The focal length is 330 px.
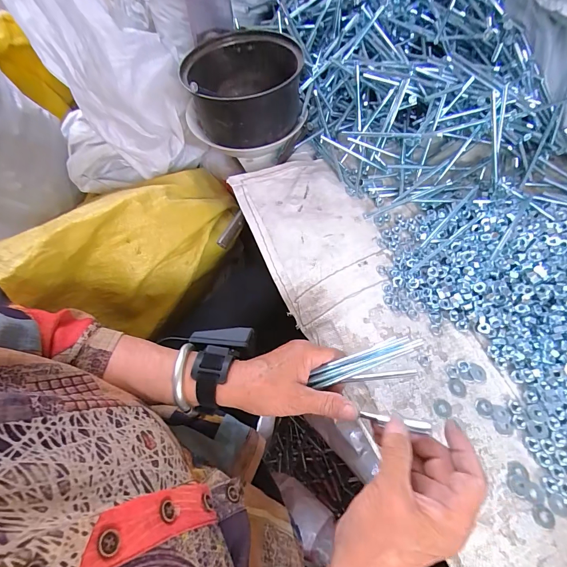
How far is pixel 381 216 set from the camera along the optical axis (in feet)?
1.586

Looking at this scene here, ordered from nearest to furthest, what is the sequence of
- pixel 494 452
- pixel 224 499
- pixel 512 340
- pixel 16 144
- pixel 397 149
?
pixel 224 499
pixel 494 452
pixel 512 340
pixel 16 144
pixel 397 149

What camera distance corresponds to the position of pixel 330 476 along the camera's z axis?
697mm

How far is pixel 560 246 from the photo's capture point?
40.6 centimetres

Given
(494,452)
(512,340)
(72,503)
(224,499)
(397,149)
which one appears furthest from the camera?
(397,149)

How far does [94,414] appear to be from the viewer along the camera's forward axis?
25.3cm

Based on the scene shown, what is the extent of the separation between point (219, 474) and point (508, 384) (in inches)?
12.77

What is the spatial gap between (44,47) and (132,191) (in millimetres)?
214

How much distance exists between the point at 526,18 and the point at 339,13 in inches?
10.27

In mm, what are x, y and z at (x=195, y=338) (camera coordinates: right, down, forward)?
(-99, 61, 375)

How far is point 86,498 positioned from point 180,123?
0.517m

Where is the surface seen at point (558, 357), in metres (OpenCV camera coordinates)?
(0.305, 0.082, 0.378)

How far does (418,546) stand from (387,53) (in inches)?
22.92

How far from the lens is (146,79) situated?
0.505 metres

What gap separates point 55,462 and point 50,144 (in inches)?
17.92

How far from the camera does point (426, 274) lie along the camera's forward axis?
43.6 cm

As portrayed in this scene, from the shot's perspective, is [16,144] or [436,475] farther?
[16,144]

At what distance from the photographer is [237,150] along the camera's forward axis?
474 mm

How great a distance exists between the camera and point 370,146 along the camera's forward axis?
50.2 centimetres

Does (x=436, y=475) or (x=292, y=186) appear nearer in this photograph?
(x=436, y=475)

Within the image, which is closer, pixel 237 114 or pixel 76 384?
pixel 76 384

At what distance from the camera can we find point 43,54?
431mm

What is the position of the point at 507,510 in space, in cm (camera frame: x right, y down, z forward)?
(21.6, 21.8, 33.4)
